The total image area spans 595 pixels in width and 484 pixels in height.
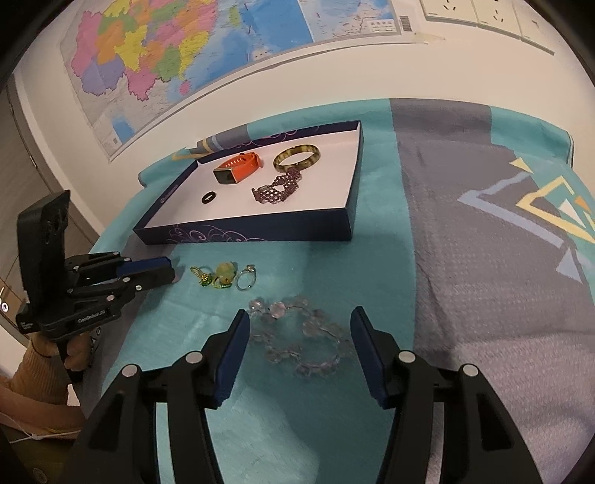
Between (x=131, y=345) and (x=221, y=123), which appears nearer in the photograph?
(x=131, y=345)

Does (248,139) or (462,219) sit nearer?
(462,219)

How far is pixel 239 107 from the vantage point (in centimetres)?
35.2

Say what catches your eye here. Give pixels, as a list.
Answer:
- clear crystal bead bracelet (301,343)

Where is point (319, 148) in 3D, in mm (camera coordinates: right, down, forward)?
(27, -148, 284)

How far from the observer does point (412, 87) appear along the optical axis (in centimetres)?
24.1

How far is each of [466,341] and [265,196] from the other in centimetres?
21.9

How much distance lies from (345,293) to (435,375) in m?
0.083

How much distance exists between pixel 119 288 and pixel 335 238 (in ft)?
0.585

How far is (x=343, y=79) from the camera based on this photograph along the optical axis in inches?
10.63

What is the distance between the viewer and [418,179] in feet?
0.624

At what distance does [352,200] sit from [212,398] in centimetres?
15.6

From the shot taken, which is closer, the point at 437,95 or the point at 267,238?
the point at 267,238

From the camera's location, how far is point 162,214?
301 mm

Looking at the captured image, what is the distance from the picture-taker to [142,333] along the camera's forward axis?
0.571 feet

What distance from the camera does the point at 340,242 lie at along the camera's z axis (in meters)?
0.171

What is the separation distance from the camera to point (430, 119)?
0.835 ft

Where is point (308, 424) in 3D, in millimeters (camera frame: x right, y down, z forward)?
(5, 87, 96)
